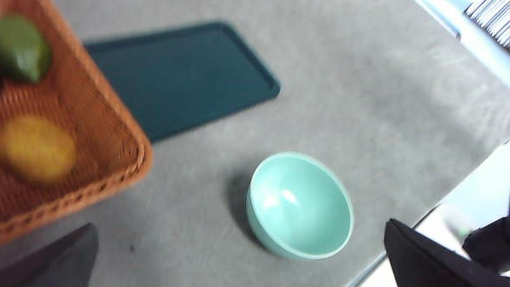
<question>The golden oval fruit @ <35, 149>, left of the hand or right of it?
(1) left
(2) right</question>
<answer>(1) left</answer>
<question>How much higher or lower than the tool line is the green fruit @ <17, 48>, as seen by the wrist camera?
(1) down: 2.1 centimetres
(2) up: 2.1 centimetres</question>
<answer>(2) up: 2.1 centimetres</answer>
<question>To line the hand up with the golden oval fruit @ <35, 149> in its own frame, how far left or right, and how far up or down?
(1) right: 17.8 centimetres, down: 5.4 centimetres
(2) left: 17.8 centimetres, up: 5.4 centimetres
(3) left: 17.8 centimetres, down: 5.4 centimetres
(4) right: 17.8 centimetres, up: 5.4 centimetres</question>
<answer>(3) left: 17.8 centimetres, down: 5.4 centimetres</answer>
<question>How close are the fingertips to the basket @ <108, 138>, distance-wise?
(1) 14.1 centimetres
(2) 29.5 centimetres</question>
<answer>(2) 29.5 centimetres</answer>
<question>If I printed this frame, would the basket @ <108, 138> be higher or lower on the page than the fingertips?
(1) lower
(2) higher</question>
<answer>(2) higher</answer>
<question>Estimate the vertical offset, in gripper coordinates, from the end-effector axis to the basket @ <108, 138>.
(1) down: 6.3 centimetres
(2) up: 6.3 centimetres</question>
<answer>(1) down: 6.3 centimetres</answer>
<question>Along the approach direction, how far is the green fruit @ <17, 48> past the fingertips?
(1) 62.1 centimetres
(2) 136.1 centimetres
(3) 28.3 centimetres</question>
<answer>(3) 28.3 centimetres</answer>
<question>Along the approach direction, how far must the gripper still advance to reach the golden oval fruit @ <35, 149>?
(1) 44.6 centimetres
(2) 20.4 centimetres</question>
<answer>(2) 20.4 centimetres</answer>
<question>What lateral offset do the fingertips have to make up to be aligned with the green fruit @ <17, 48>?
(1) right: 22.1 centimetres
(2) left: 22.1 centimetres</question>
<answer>(2) left: 22.1 centimetres</answer>
